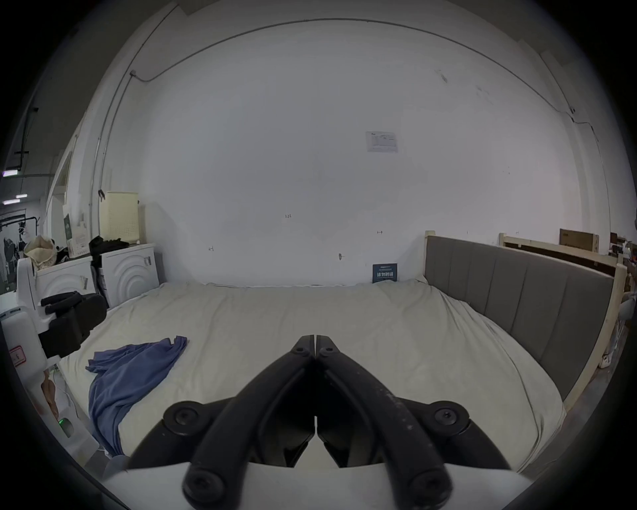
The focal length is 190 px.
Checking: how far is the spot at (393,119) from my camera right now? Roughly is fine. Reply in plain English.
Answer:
Approximately 1063 millimeters.
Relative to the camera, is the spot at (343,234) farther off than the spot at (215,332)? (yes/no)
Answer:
yes
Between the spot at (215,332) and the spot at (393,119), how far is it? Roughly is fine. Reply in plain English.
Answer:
Somewhere around 1651 millimeters.
